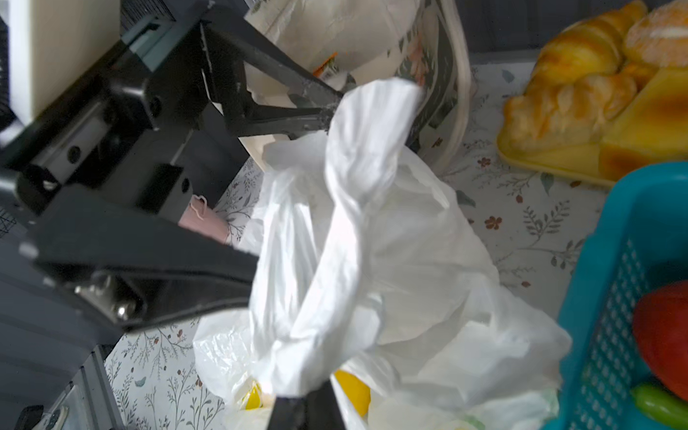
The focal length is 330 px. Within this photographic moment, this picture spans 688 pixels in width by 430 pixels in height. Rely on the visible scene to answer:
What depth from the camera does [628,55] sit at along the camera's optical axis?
0.345 meters

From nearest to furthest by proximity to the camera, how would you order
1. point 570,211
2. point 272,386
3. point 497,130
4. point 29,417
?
1. point 272,386
2. point 570,211
3. point 497,130
4. point 29,417

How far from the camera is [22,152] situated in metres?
0.090

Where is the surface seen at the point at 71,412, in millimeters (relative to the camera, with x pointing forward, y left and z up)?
(545, 480, -325)

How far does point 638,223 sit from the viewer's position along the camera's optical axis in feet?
0.795

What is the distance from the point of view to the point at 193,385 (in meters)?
0.454

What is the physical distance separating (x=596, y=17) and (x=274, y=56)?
42.1 centimetres

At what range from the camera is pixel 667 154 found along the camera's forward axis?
292mm

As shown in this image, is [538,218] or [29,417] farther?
[29,417]

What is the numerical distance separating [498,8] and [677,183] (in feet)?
1.171

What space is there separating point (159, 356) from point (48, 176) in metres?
0.519

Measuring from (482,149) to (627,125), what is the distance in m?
0.140

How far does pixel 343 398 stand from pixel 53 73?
147 mm

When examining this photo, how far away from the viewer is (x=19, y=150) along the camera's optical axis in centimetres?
8.9

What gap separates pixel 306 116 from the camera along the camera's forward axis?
0.167 m

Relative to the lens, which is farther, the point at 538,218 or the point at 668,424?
the point at 538,218

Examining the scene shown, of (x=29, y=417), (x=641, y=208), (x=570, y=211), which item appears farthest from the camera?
(x=29, y=417)

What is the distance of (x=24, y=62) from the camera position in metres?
0.081

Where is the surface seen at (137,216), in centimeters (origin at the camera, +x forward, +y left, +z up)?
(9.0, 6.1, 0.0)

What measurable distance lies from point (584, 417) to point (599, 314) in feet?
0.185

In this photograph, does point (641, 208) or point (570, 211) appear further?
point (570, 211)

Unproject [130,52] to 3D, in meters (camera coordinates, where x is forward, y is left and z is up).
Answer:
(0.121, 0.088, 0.062)

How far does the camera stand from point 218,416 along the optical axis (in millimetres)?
413
